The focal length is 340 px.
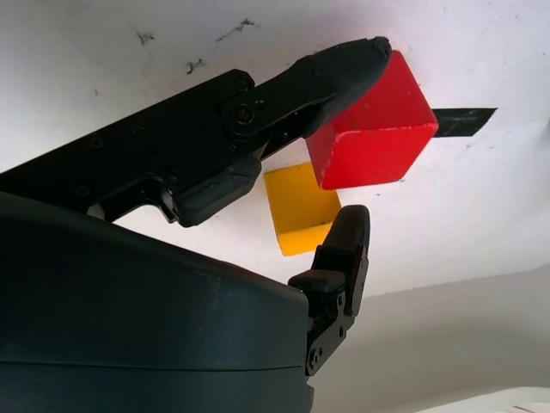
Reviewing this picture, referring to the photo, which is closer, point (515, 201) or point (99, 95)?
point (99, 95)

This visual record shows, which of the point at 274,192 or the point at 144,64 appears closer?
the point at 144,64

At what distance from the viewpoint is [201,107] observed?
0.274 ft

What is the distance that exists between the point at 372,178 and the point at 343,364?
33.42 inches

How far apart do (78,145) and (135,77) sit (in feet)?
0.331

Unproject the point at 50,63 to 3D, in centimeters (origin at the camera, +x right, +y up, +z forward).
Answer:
(-9.9, 6.2, 14.3)

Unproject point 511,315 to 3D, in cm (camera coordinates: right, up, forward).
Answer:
(68.6, -32.2, 99.9)

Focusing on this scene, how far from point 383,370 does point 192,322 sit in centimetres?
97.7

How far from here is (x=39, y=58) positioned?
140mm

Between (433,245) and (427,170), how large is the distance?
0.824 feet

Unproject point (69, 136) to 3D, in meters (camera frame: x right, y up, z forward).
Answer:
(-0.116, 0.039, 0.182)

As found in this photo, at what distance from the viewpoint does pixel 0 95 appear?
0.497ft

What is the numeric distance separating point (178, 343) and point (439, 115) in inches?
8.80

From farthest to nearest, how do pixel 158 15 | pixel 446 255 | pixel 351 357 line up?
pixel 351 357, pixel 446 255, pixel 158 15

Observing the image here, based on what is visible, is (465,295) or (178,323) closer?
(178,323)

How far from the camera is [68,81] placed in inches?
5.98

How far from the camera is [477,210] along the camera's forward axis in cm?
39.8

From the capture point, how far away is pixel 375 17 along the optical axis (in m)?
0.152

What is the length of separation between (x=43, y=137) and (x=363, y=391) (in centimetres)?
92.3

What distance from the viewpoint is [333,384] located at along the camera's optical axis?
0.869m

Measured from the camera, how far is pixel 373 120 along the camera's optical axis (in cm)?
14.4

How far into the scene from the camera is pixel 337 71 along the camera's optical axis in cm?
9.7

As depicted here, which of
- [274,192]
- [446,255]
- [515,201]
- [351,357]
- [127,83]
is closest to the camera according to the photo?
[127,83]
